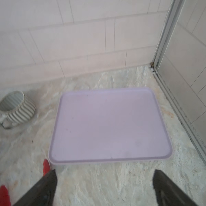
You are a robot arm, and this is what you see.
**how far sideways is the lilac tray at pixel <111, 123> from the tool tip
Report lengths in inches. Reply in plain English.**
Lining my fingers up with the lilac tray at pixel <111, 123> takes a sideways move of 1.2 in to the right.

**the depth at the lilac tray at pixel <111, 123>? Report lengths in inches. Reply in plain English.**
The lilac tray at pixel <111, 123> appears at a camera distance of 16.1 in.

